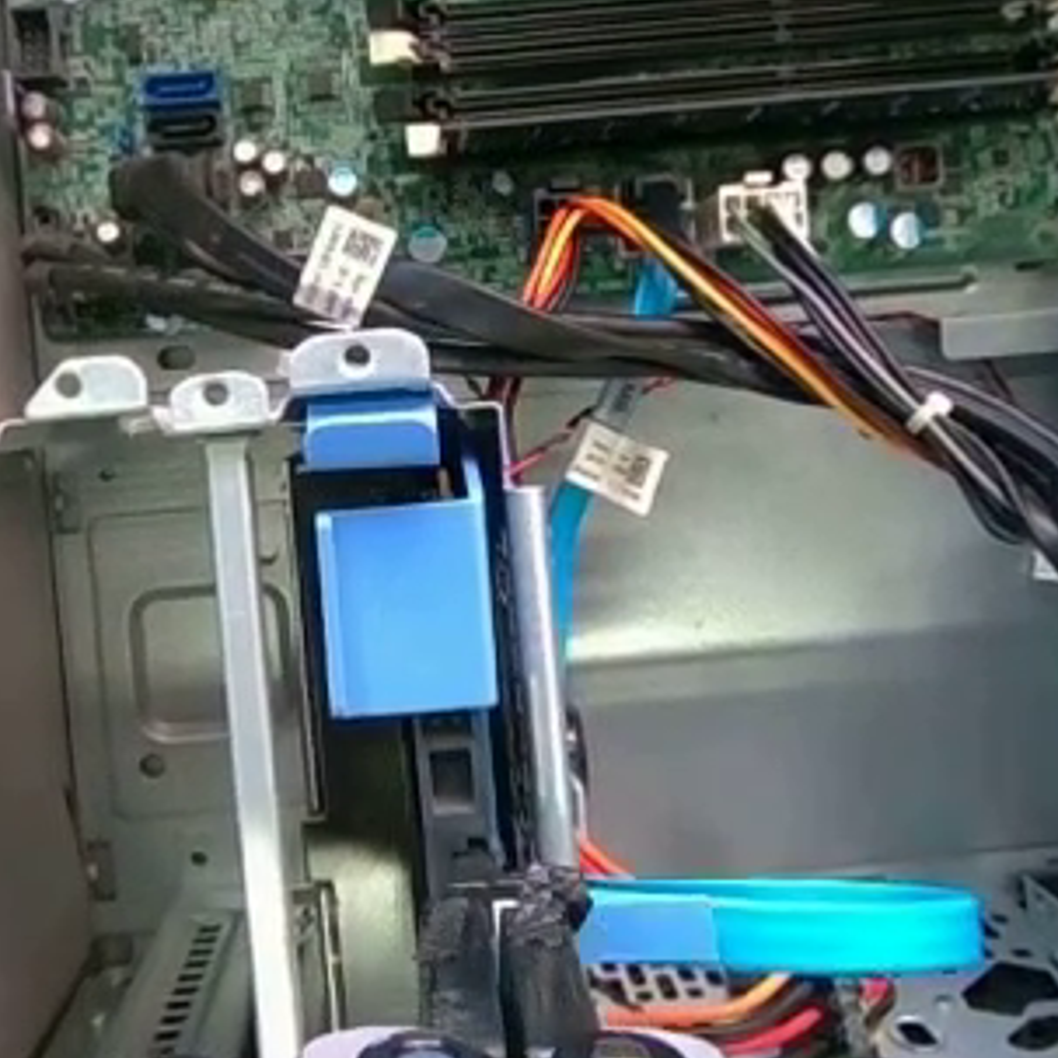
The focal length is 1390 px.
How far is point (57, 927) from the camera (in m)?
0.289
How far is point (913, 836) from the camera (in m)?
0.331
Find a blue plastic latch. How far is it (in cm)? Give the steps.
Location: (406, 612)
Edge pixels: (398, 507), (416, 712)
Apparent span = √((416 - 398)² + (712 - 507)²) = 206 px
Actual span ≈ 2.6 cm
Depth = focal length · actual span / apparent span = 1390 · 2.6 / 206 = 17.5 cm
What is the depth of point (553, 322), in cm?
24.6
